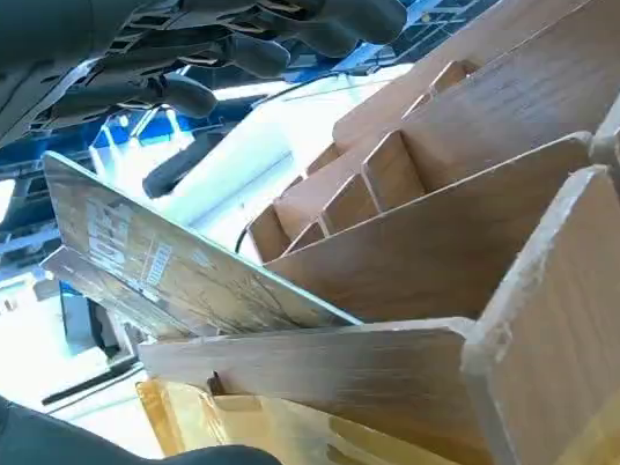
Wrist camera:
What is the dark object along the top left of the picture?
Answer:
A robotic hand
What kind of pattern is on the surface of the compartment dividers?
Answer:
Wood grain
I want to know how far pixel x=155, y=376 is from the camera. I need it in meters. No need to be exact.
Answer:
0.21
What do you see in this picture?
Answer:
A dark robotic hand hovers over a wooden rack with compartments, where thin printed cards or booklets stand in one slot.
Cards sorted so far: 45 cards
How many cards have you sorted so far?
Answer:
45 cards
